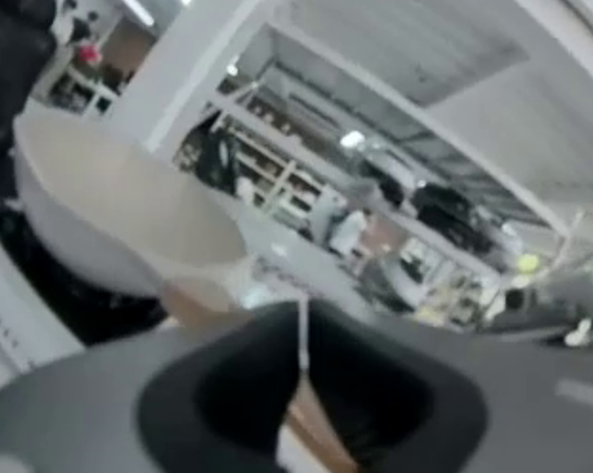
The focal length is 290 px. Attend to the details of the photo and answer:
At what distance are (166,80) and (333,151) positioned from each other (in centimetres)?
479.4

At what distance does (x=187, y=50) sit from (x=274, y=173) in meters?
4.98

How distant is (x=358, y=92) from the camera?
1.20m

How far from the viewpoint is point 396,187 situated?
1143 mm

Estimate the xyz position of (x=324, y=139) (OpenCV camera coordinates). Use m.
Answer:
(0.553, -1.899, 5.400)

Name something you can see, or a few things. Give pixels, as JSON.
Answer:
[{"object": "pan", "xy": [99, 198]}]

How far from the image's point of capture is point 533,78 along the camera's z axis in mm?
1490

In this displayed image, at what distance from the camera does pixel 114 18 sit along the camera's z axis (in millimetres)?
4120

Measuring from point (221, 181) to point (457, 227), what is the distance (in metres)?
1.22

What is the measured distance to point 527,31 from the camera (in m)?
0.97

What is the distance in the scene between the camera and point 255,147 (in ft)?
18.80

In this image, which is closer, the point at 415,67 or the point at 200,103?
the point at 200,103

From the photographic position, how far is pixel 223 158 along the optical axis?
4.971ft

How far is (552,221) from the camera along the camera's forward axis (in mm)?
1201

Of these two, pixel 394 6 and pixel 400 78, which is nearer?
pixel 394 6

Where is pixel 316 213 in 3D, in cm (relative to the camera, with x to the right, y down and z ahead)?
(39.5, -44.1, 567.8)

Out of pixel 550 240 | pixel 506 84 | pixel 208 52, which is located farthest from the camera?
pixel 550 240

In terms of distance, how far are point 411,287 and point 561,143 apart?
2129 millimetres
